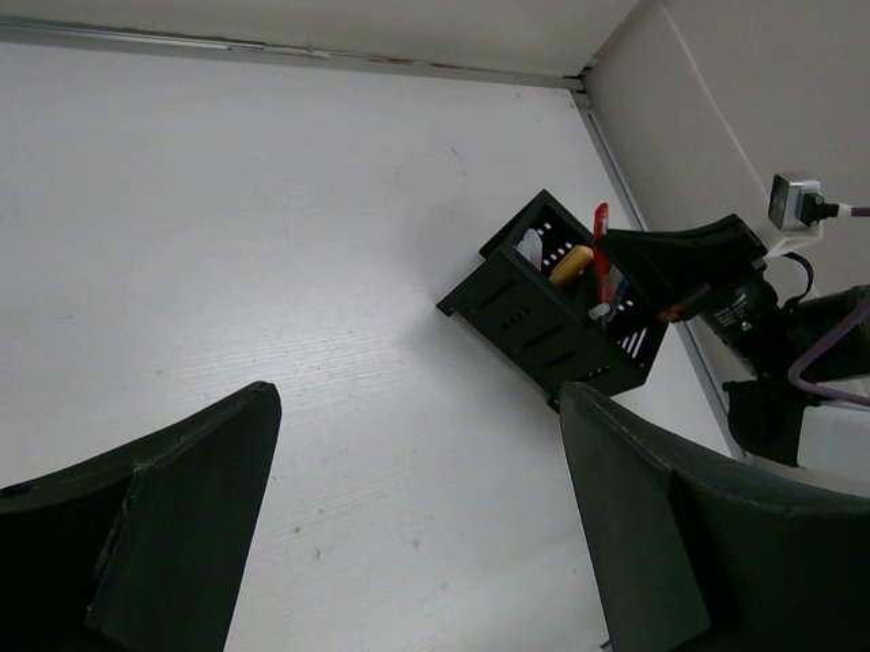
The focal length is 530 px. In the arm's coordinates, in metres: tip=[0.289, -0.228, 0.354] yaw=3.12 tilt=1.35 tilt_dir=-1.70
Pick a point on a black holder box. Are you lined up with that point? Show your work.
Black holder box: at (541, 326)
Where the gripper would land if lowered vertically: (251, 513)
Gap right in the image ≈ 0.231 m
Gap up in the image ≈ 0.172 m
Image right, in the arm's axes = (cos(yaw), sin(yaw)) = (cos(3.12), sin(3.12)) = (-1.000, 0.022)
Image up, in the arm's axes = (-sin(yaw), cos(yaw)) = (-0.022, -1.000)
Move = gap right * image right + gap up * image up = 0.231 * (-1.000, 0.022) + 0.172 * (-0.022, -1.000) = (-0.235, -0.167) m
Goal = tip + move = (0.289, -0.228) + (-0.235, -0.167) = (0.054, -0.395) m
Length of the move = sqrt((-0.235)^2 + (-0.167)^2) = 0.288 m
Lined up (within 0.02 m)? 0.288 >= 0.02, so no
